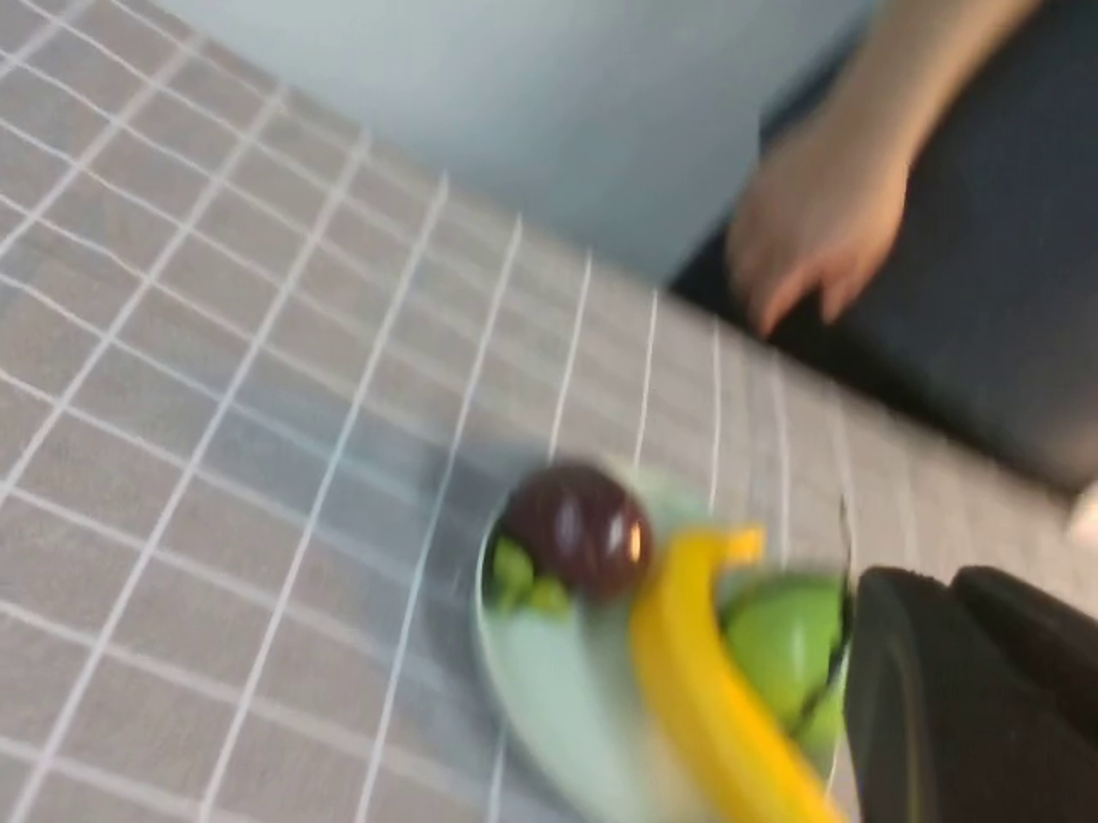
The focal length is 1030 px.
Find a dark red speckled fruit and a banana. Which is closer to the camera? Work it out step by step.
Dark red speckled fruit: at (585, 532), depth ~ 44.8 cm
Banana: at (752, 772), depth ~ 40.1 cm
Depths: 40.1 < 44.8
Answer: banana
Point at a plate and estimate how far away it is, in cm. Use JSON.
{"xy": [558, 676], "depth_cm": 44.1}
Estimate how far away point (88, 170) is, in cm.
48.4
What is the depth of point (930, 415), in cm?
76.2
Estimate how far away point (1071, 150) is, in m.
0.633
